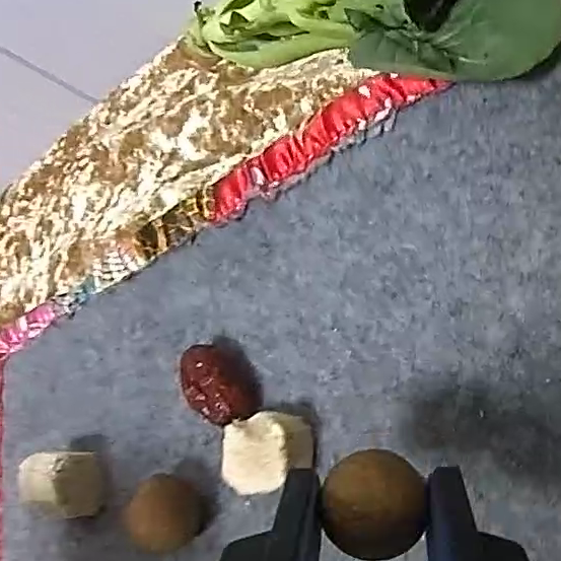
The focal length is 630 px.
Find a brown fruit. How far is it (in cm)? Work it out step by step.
Position in the image: (372, 498)
Edge pixels: (373, 448), (373, 560)
Apparent span = 560 - 448 = 112 px
Physical span ≈ 2.1 cm
Distance = focal length * physical span / apparent span = 630 * 2.1 / 112 = 11.8 cm
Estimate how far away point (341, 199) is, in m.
0.19
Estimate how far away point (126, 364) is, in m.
0.23
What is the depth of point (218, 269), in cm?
21.3
